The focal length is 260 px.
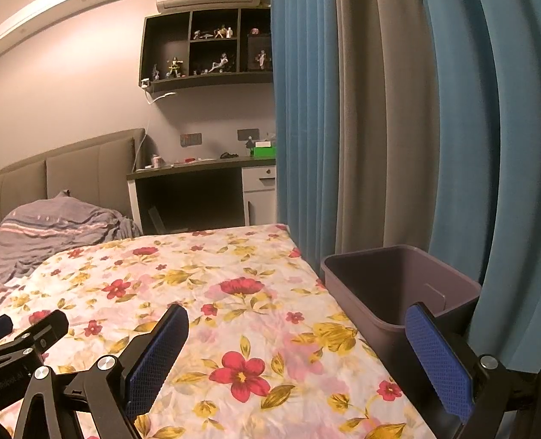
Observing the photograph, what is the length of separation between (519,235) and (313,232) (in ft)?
2.461

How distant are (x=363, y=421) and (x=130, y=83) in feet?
7.889

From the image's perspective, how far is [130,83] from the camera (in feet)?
5.747

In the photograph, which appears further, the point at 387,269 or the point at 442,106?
the point at 387,269

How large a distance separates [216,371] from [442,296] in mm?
430

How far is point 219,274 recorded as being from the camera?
0.537m

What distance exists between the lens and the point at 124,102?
1.785 metres

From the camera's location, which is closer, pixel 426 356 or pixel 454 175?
pixel 426 356

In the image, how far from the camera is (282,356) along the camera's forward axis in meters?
0.306

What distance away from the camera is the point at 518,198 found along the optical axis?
0.780 ft

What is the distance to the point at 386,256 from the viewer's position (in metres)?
0.521

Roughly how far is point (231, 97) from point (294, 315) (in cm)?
197.5

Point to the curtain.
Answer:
[511, 127]

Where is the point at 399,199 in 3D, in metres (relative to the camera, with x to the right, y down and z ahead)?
(0.275, -0.045, 0.518)

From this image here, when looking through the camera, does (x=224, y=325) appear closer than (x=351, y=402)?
No

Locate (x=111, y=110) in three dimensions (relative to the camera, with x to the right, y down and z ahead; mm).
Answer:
(-1330, -912, 1774)

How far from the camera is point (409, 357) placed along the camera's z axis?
0.289m

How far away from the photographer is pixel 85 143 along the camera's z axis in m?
1.741

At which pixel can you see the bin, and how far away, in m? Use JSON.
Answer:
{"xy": [400, 285], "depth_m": 0.537}
